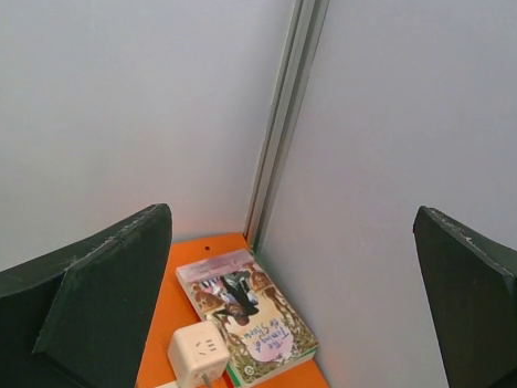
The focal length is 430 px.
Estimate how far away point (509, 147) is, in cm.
34.3
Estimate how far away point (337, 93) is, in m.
0.541
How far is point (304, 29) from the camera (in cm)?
56.7
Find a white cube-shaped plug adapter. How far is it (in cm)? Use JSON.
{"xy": [198, 352], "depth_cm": 52.2}
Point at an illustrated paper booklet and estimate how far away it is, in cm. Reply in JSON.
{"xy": [229, 289], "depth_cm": 64.3}
